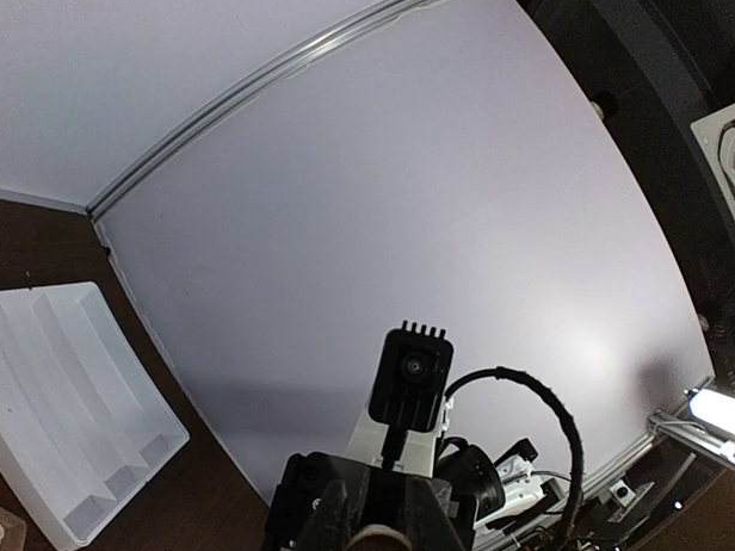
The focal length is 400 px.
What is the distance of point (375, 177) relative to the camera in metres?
0.689

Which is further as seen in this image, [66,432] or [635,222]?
[635,222]

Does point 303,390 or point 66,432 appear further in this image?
point 303,390

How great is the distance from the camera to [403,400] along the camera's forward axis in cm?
19.5

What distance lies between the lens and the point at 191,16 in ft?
1.448

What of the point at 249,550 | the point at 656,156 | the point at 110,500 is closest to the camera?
the point at 110,500

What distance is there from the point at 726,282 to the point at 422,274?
2580 mm

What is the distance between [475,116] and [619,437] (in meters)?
0.709

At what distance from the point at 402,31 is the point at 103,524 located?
88.5 centimetres

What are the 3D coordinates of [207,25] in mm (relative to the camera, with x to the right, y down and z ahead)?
(-234, -366, 479)

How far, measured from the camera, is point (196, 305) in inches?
27.39

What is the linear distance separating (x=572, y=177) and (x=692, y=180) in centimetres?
214.7

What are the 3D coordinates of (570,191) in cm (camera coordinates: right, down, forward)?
(38.2, -16.1, 68.1)

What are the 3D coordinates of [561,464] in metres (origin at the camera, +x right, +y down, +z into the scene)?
(0.385, 0.373, 0.673)

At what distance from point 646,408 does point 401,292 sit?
0.586 meters

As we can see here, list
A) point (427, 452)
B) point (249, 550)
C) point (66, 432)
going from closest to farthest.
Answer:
point (427, 452), point (66, 432), point (249, 550)

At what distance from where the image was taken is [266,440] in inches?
27.18

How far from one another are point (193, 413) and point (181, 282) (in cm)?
24.2

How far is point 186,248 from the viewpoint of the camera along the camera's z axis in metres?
0.696

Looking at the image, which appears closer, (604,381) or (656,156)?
(604,381)

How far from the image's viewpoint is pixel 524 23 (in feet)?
2.241

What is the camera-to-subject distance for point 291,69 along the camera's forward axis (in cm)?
68.6

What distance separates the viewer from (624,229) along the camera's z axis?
0.678 m
